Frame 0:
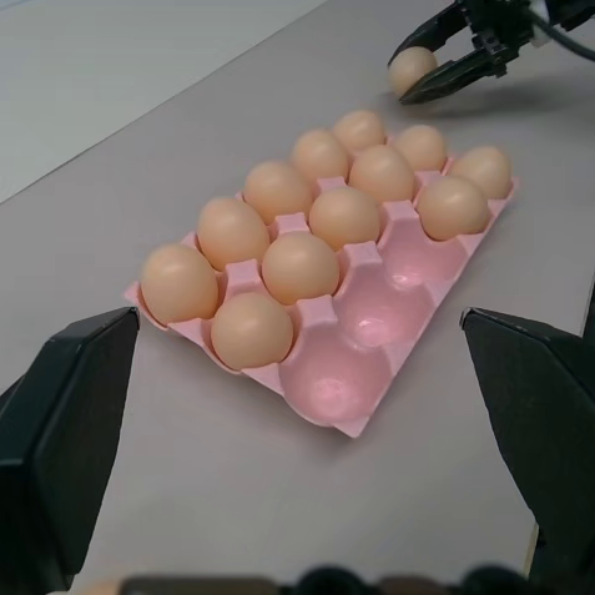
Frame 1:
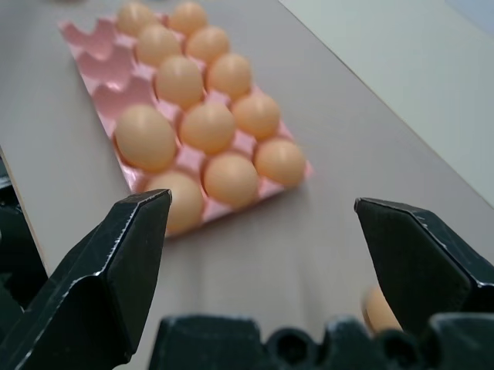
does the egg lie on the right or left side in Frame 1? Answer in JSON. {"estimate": "left"}
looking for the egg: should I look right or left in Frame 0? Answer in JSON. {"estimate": "left"}
